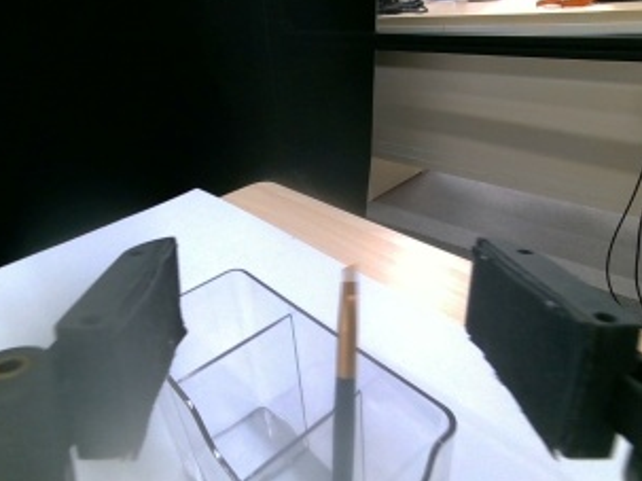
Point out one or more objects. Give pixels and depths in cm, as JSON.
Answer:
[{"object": "leaning pencil", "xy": [346, 376], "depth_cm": 16.7}]

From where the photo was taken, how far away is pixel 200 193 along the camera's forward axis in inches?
21.88

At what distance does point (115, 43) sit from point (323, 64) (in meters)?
0.502

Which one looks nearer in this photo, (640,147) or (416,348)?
(416,348)

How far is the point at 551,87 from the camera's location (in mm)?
1219

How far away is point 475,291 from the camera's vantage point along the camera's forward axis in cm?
10.2

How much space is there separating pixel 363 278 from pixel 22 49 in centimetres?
66.6

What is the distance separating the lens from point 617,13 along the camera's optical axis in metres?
1.004

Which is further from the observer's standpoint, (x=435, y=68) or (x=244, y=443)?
(x=435, y=68)

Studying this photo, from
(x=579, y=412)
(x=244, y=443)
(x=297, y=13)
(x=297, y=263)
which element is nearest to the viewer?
(x=579, y=412)

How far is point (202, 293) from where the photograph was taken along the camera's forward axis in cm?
21.4

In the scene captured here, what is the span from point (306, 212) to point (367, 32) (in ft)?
2.615

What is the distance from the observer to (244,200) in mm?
578

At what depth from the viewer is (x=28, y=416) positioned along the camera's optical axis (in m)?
0.053

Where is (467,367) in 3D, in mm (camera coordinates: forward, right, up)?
(288, 89, -78)

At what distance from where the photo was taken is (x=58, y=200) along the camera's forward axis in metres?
0.775

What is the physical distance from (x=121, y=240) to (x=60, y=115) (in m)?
0.411

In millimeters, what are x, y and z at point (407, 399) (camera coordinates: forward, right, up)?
(157, 29, -53)
